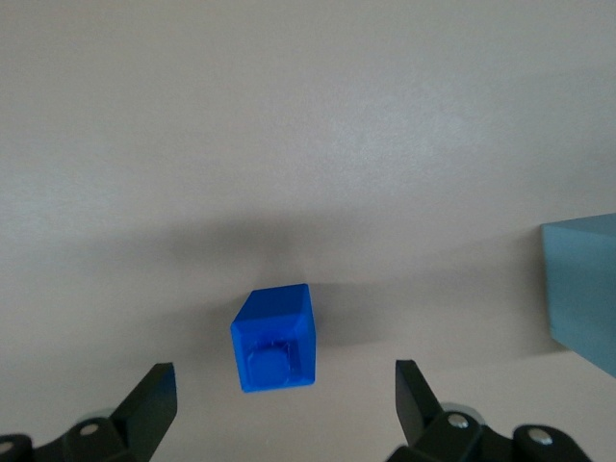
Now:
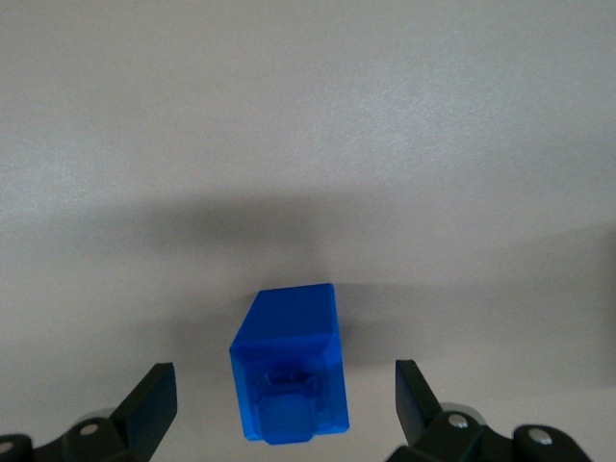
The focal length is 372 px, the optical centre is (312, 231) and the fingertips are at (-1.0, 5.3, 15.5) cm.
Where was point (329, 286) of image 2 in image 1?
[305, 285]
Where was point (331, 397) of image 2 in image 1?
[300, 357]
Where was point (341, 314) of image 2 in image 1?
[314, 305]
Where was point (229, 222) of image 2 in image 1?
[228, 239]
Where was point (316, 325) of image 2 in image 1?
[291, 309]
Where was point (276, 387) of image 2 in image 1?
[262, 350]
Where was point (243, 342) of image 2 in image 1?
[239, 321]
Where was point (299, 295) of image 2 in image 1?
[282, 292]
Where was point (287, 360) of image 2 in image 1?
[269, 332]
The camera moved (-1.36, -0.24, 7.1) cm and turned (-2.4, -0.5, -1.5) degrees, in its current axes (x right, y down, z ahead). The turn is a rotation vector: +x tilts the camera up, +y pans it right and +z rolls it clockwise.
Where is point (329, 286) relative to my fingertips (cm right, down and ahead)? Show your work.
In image 1: (305, 285)
Lens distortion: small
Without the rotation = (305, 285) rotated by (2.4, 0.5, 1.5) degrees = (307, 269)
Parallax in x = 307 - 329 = -22 px
Pixels from centre = 307 - 312 = -5 px
Depth = (focal length · move right - pixels from centre · move ahead) / parallax = (372 · (-1.36) - (-5) · 7.1) / (-22) = (-505.92 - (-35.5)) / (-22) = -470.42 / (-22) = 21.4 cm
Right of the camera = (x - centre x) · depth / focal length = (329 - 312) · 21.4 / 372 = 1.0 cm
Down from the camera = (y - centre y) · depth / focal length = (286 - 231) · 21.4 / 372 = 3.2 cm
From the fingertips = (right, down, depth) - fingertips = (1.0, 3.2, 21.4) - (-1.0, 5.3, 15.5) = (2.0, -2.1, 5.9) cm
Between the fingers? no
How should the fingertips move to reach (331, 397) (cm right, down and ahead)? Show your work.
In image 1: (300, 357)
Lens distortion: small
Without the rotation = (300, 357) rotated by (2.4, 0.5, 1.5) degrees = (300, 340)
Parallax in y = 340 - 397 = -57 px
Pixels from centre = 340 - 231 = 109 px
Depth = (focal length · move down - pixels from centre · move ahead) / parallax = (372 · (-0.24) - 109 · 7.1) / (-57) = (-89.28 - 773.9) / (-57) = -863.18 / (-57) = 15.1 cm
Right of the camera = (x - centre x) · depth / focal length = (331 - 312) · 15.1 / 372 = 0.8 cm
Down from the camera = (y - centre y) · depth / focal length = (397 - 231) · 15.1 / 372 = 6.7 cm
From the fingertips = (right, down, depth) - fingertips = (0.8, 6.7, 15.1) - (-1.0, 5.3, 15.5) = (1.8, 1.4, -0.4) cm
Between the fingers? maybe
